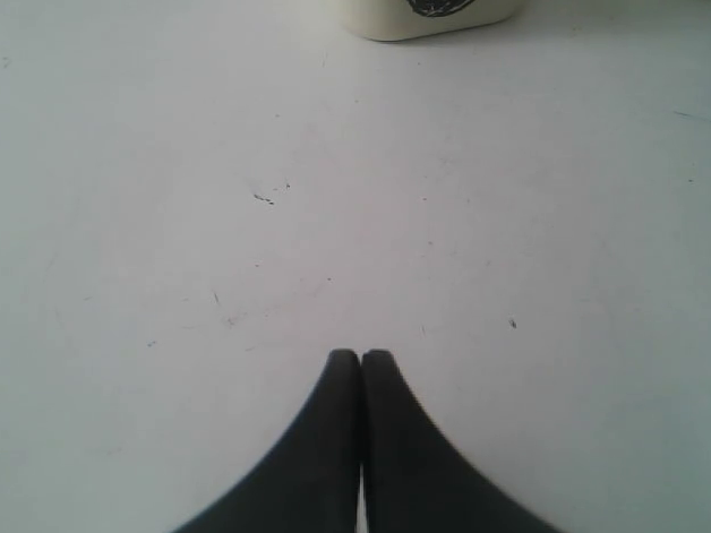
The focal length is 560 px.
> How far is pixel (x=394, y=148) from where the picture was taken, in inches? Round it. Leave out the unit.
13
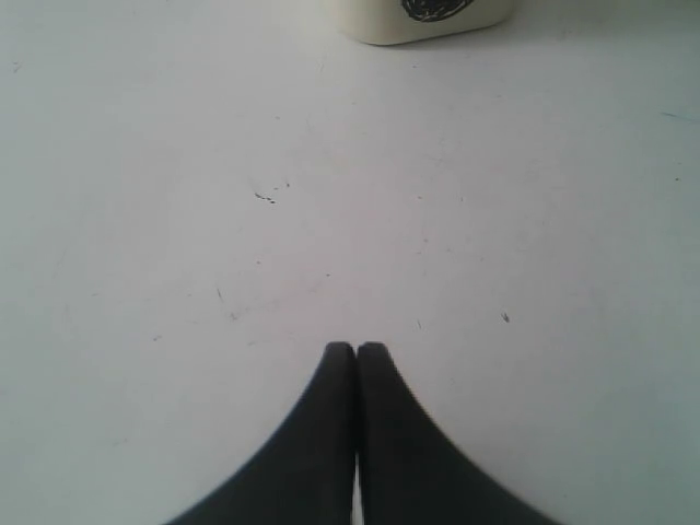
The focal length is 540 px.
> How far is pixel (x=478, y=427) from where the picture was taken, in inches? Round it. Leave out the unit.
9
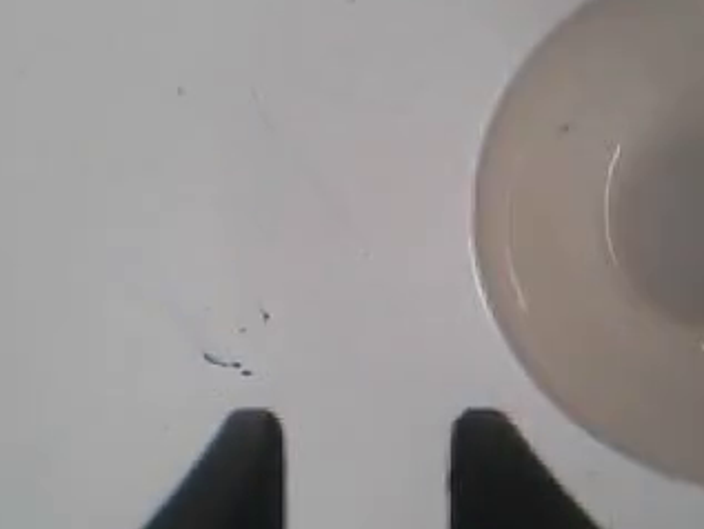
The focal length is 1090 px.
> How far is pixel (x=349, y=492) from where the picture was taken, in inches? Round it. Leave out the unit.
4
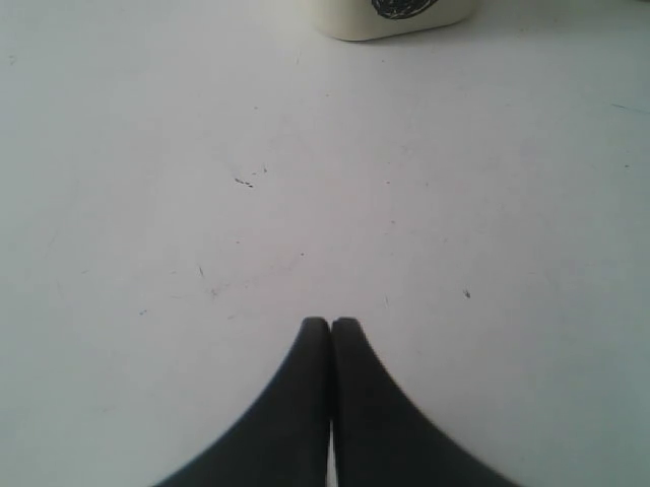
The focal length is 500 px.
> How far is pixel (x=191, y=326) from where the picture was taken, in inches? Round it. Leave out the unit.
10
